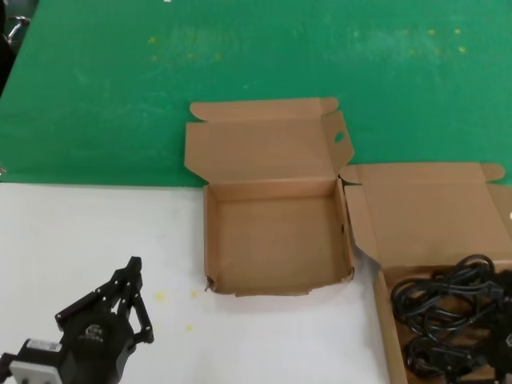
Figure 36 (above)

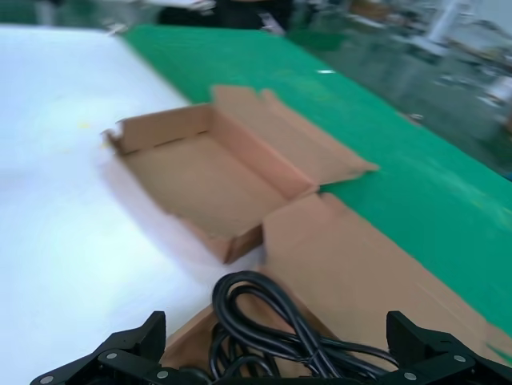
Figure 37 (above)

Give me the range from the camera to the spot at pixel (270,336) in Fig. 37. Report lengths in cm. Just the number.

26.1

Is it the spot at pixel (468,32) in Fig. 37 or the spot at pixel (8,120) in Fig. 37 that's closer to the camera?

spot at pixel (8,120) in Fig. 37

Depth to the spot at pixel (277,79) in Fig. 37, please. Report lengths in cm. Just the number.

85.3

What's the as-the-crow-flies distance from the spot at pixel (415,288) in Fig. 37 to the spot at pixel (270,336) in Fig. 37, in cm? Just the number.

23.9

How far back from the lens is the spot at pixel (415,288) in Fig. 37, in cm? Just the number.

40.1

